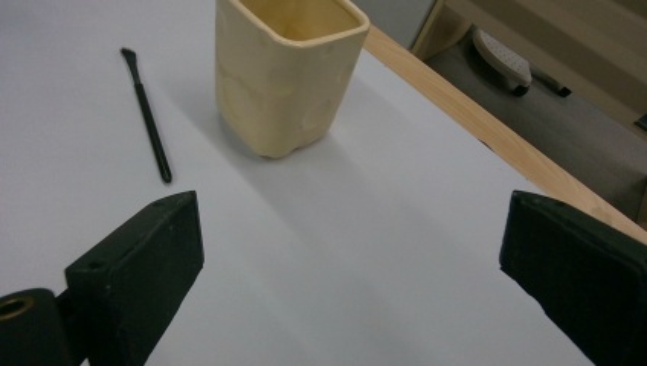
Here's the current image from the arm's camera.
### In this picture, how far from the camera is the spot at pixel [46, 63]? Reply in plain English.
The spot at pixel [46, 63] appears at a camera distance of 27 centimeters.

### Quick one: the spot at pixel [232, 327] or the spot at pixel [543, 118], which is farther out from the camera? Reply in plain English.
Between the spot at pixel [232, 327] and the spot at pixel [543, 118], the one that lies farther from the camera is the spot at pixel [543, 118].

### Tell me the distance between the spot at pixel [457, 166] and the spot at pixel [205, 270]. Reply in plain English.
From the spot at pixel [457, 166] to the spot at pixel [205, 270] it is 25 centimeters.

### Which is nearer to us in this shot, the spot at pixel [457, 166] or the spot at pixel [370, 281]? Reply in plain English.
Of the spot at pixel [457, 166] and the spot at pixel [370, 281], nearest the camera position is the spot at pixel [370, 281].

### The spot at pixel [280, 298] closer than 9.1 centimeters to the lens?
no

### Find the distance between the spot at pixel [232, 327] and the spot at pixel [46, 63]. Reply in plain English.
Going straight from the spot at pixel [232, 327] to the spot at pixel [46, 63] covers 26 centimeters.

